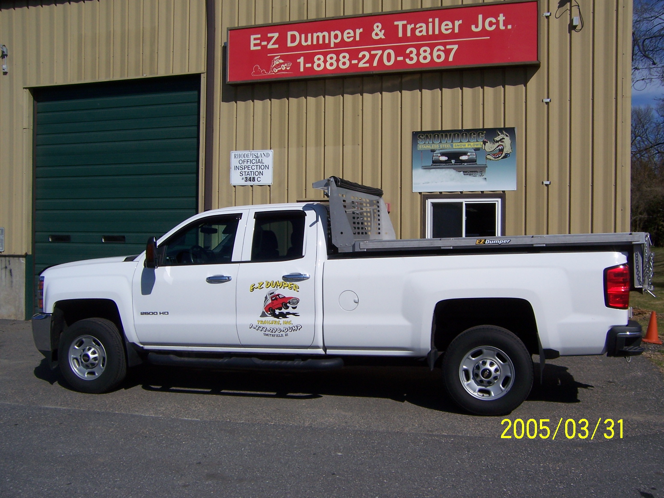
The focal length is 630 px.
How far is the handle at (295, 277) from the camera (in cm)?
589.4
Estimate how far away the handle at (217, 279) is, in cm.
607.7
